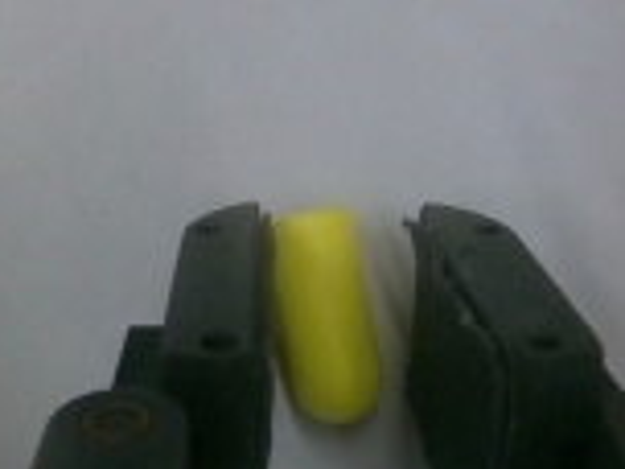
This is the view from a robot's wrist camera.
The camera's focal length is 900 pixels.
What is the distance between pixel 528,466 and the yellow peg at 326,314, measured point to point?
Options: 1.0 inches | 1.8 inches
1.0 inches
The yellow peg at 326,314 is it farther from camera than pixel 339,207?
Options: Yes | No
No
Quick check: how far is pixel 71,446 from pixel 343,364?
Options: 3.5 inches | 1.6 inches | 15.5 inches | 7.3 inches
1.6 inches
